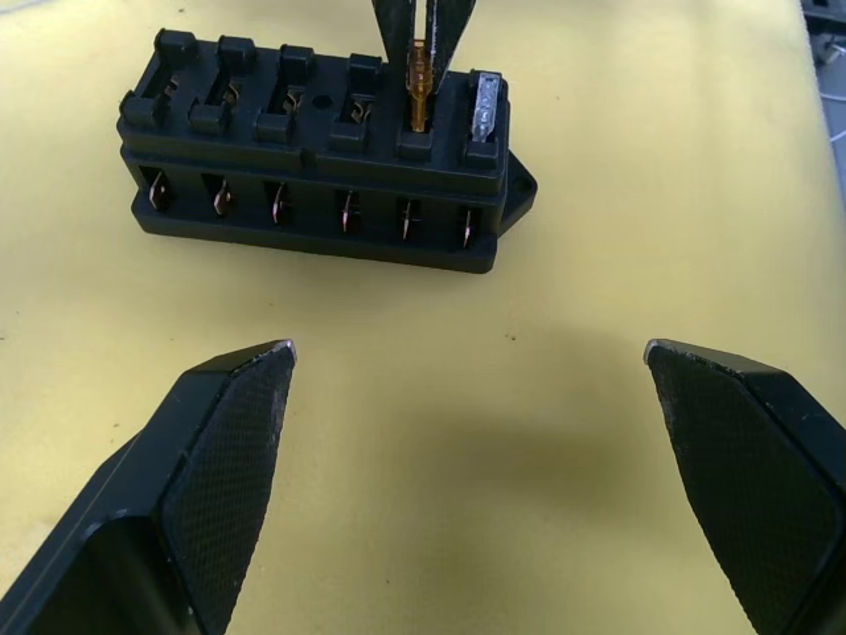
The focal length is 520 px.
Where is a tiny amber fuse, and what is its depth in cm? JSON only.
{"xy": [421, 82], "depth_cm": 11.3}
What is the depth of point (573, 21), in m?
0.19
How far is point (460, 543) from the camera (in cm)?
10.5
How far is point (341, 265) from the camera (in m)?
0.14
